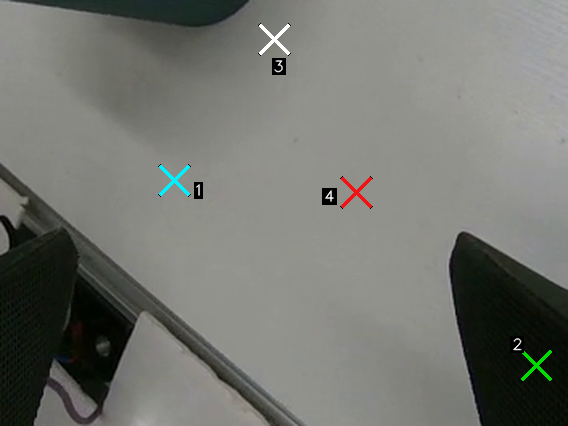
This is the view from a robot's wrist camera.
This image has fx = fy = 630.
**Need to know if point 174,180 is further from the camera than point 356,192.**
yes

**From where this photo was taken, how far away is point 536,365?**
approx. 100mm

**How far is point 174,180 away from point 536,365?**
approx. 515mm

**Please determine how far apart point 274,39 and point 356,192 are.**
approx. 148mm

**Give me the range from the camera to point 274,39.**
approx. 523mm

